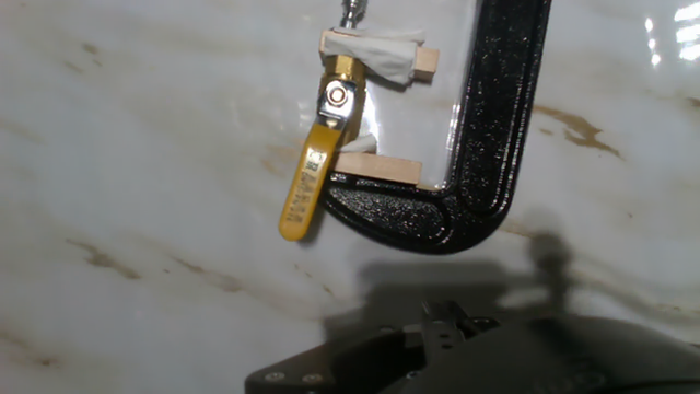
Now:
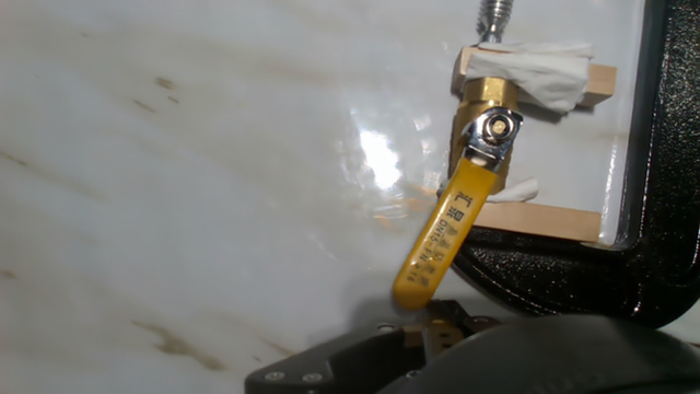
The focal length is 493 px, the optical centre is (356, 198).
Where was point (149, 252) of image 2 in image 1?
[78, 186]
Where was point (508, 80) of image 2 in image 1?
[354, 58]
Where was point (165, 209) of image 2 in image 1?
[91, 152]
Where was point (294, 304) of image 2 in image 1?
[195, 230]
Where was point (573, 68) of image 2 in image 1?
[402, 50]
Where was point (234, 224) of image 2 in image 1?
[147, 166]
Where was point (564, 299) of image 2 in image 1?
[397, 227]
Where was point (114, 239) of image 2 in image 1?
[50, 175]
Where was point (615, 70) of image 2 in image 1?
[438, 52]
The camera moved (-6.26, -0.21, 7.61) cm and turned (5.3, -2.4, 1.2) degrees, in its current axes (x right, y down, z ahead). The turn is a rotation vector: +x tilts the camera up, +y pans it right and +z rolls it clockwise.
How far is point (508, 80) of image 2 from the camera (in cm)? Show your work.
Match in image 1: (354, 58)
Lens distortion: small
Corrected for the turn = (354, 58) rotated by (-5.3, 2.4, -1.2) degrees = (372, 106)
Disparity in x = 372 - 508 = -136 px
Pixels from centre = 372 - 356 = 16 px
Depth = (focal length × move right - pixels from centre × move ahead) / disparity = (493 × (-6.26) - 16 × 7.61) / (-136) = (-3086.18 - 121.76) / (-136) = -3207.94 / (-136) = 23.6 cm
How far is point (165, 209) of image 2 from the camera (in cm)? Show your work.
Match in image 1: (91, 152)
Lens distortion: small
Corrected for the turn = (91, 152) rotated by (-5.3, 2.4, -1.2) degrees = (118, 203)
Disparity in x = 118 - 165 = -47 px
Pixels from centre = 118 - 356 = -238 px
Depth = (focal length × move right - pixels from centre × move ahead) / disparity = (493 × (-6.26) - (-238) × 7.61) / (-47) = (-3086.18 - (-1811.18)) / (-47) = -1275 / (-47) = 27.1 cm
